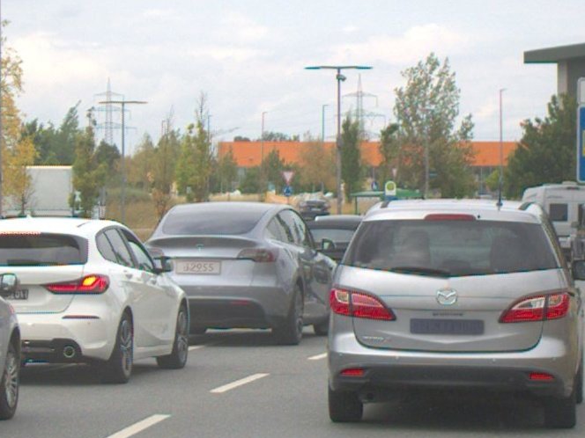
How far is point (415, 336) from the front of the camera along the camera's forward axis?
2051 cm

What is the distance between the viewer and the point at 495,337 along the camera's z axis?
2042 centimetres

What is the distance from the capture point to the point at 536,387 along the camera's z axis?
20340 millimetres

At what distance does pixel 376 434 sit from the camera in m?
20.6

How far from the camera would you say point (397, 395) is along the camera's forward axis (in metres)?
20.7

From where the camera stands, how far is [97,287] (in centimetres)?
2547

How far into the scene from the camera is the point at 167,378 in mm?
26926

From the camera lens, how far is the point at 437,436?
818 inches

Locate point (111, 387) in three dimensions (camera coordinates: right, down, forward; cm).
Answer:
(-152, 142, 2542)

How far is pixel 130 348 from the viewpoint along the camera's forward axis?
25515 mm
